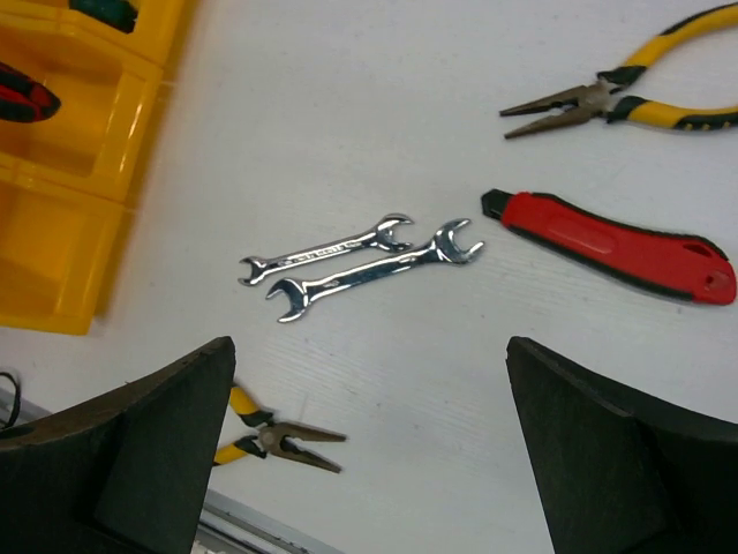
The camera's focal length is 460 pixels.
Prompt: Right or left: which direction should I push the red-and-black handle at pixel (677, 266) to close its gap with the photo's centre line?
Response: left

Prompt: Counting pixel columns from the left edge, does the red-and-black handle come before the middle column?
Response: no

